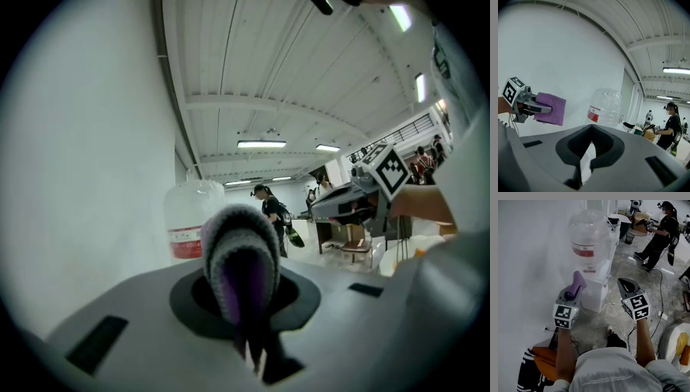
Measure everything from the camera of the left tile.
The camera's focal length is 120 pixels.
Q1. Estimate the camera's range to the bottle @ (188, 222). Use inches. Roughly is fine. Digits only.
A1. 13

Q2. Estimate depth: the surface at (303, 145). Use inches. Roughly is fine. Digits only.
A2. 130

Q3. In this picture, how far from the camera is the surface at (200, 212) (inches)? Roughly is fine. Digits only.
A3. 14

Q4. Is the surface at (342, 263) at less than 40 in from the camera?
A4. Nope.

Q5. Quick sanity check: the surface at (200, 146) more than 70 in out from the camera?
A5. Yep.

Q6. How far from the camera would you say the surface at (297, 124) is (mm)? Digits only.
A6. 2262

